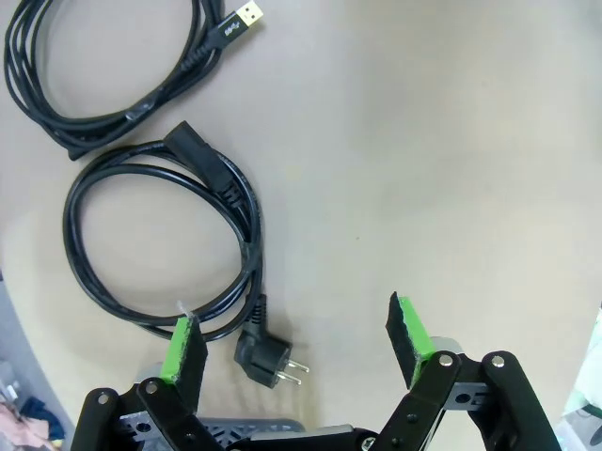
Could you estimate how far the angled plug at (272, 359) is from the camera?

approximately 22.6 centimeters

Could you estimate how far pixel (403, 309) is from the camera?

approximately 13.0 centimeters

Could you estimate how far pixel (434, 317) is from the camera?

approximately 24.3 centimeters

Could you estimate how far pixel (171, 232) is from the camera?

approximately 22.9 centimeters

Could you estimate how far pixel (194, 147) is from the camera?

approximately 18.0 centimeters

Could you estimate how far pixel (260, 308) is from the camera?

approximately 23.0 centimeters

